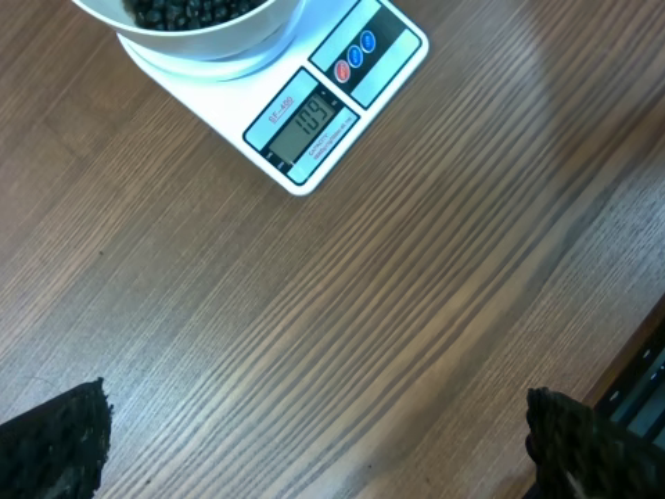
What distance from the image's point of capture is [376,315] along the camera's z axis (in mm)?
330

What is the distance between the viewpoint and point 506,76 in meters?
0.34

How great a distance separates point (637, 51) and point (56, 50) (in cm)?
44.7

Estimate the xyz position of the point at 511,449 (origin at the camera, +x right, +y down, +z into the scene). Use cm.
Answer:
(13.1, 14.6, 32.7)

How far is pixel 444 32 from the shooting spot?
0.34 m

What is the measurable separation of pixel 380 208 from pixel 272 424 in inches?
6.93

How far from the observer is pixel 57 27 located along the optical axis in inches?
13.32

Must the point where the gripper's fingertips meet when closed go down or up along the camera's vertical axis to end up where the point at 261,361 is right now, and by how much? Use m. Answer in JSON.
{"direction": "down", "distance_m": 0.047}

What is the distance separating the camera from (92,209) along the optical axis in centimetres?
33.0

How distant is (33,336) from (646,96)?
49.4 centimetres

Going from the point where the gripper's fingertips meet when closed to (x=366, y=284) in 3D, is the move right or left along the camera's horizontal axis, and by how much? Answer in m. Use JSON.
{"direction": "right", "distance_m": 0.027}

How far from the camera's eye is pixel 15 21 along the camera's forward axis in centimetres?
33.8

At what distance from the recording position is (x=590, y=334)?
13.09 inches

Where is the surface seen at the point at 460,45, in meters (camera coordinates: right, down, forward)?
(0.098, -0.156, 0.344)

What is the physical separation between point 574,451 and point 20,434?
95 mm

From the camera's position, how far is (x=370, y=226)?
1.095 ft

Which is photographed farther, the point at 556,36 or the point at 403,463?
the point at 556,36

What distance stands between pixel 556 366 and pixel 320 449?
0.18m

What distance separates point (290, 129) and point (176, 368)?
0.622ft

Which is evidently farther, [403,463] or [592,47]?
[592,47]

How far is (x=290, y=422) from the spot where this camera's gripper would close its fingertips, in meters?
0.25

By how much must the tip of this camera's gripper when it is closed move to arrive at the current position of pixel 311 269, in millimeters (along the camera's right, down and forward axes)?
(-14, -19, 236)

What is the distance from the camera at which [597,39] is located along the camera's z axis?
1.136ft

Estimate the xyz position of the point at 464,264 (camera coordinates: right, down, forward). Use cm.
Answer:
(9.8, 1.1, 33.4)
